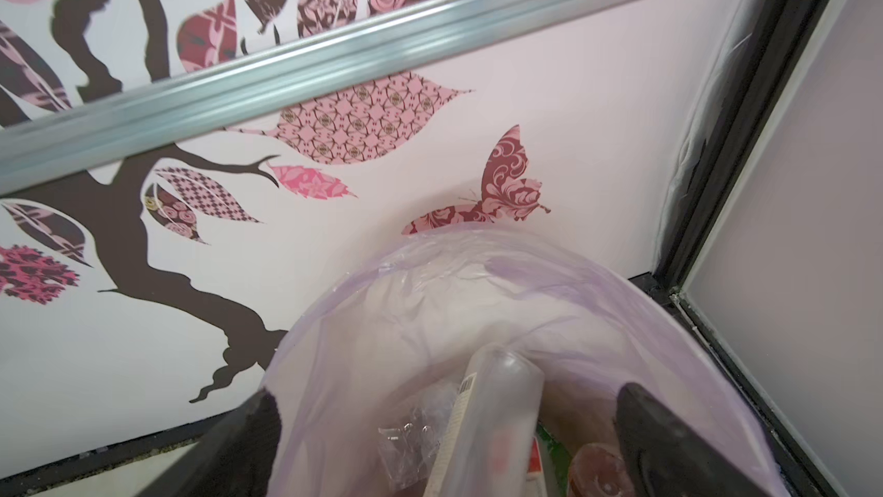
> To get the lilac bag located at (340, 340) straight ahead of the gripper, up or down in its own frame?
down
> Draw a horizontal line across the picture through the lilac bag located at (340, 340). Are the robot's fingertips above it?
no
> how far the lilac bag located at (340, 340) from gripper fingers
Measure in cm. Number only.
18.5
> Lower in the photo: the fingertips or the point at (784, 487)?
the point at (784, 487)
